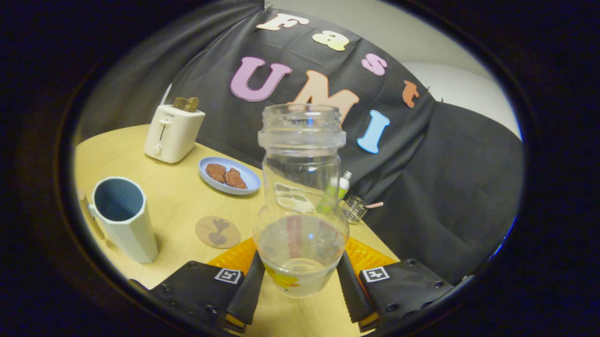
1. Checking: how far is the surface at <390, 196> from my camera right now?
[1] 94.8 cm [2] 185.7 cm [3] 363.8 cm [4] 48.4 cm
[1]
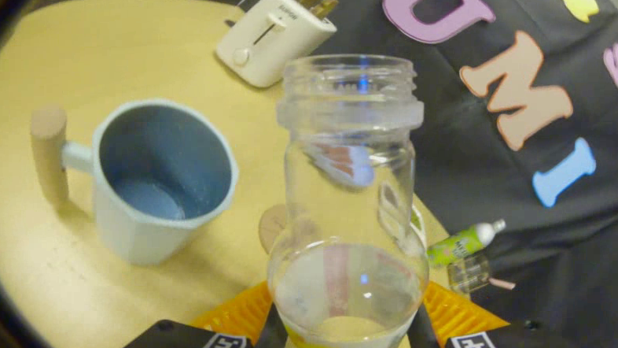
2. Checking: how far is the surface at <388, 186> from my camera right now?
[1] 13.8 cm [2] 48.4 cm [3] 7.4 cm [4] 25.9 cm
[3]
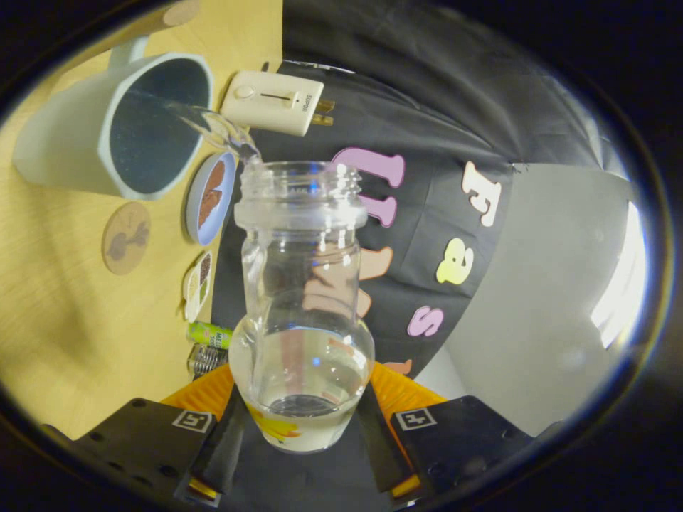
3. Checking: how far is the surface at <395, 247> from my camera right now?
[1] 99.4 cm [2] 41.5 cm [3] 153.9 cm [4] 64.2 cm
[1]
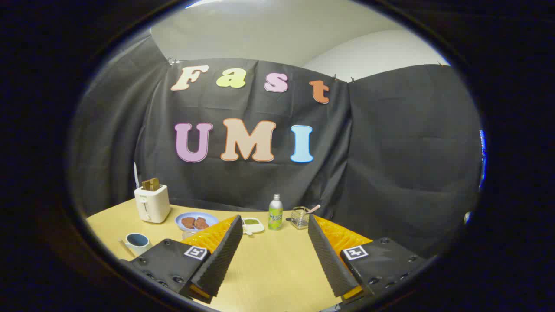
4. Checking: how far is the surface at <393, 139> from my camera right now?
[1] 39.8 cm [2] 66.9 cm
[2]
